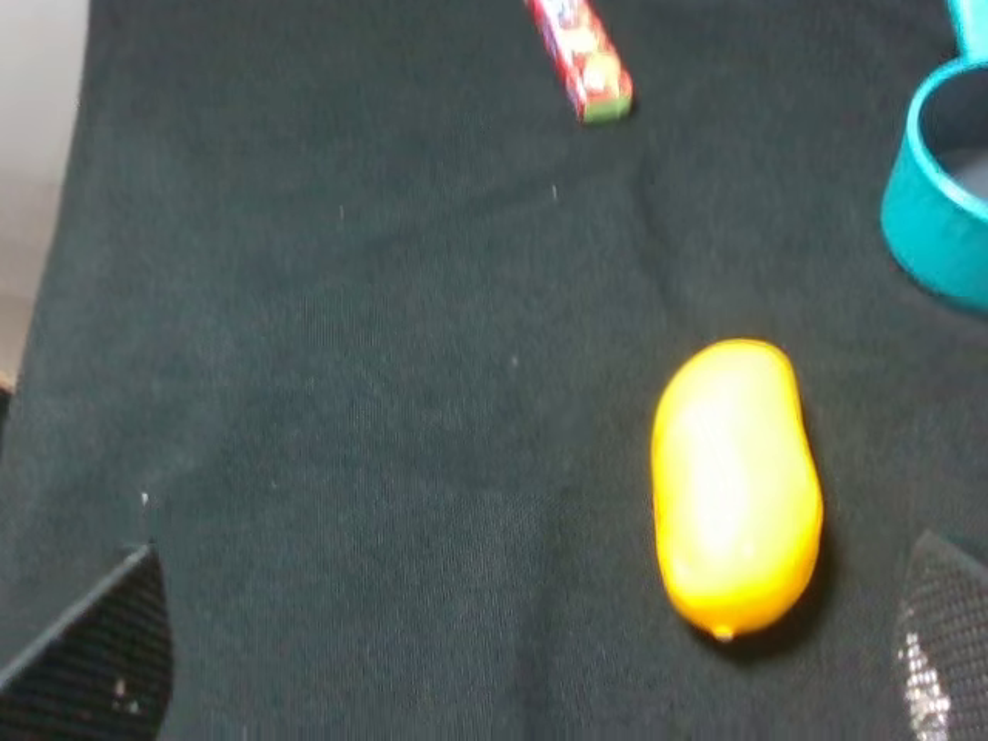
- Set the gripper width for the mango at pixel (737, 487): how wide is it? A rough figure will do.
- 6 centimeters
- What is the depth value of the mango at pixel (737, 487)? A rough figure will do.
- 33 centimeters
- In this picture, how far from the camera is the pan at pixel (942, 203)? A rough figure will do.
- 39 centimeters
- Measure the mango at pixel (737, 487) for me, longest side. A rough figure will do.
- 12 centimeters
